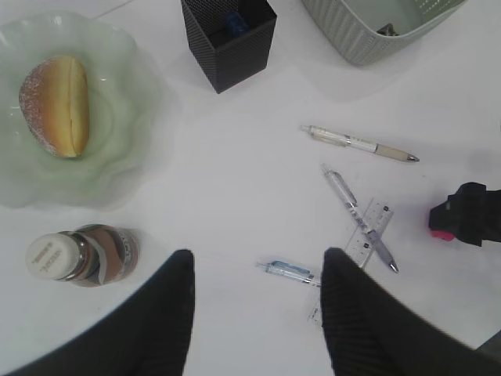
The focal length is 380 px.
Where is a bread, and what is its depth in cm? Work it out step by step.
Pixel: (55, 92)
Opposite edges: (52, 58), (56, 155)
Apparent size = sqrt((56 - 52)^2 + (155 - 58)^2) = 97 px
Real size ≈ 10.5 cm
Depth = focal length * real size / apparent size = 380 * 10.5 / 97 = 41.1 cm
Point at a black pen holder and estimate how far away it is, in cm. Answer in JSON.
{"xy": [228, 58], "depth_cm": 39.5}
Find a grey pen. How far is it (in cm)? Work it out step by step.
Pixel: (337, 180)
Opposite edges: (326, 165), (396, 273)
Apparent size = sqrt((396 - 326)^2 + (273 - 165)^2) = 129 px
Real size ≈ 14.5 cm
Depth = focal length * real size / apparent size = 380 * 14.5 / 129 = 42.7 cm
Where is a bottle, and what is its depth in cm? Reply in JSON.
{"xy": [95, 254], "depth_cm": 31.1}
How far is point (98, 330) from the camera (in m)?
0.076
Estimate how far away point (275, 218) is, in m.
0.446
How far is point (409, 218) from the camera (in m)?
0.456
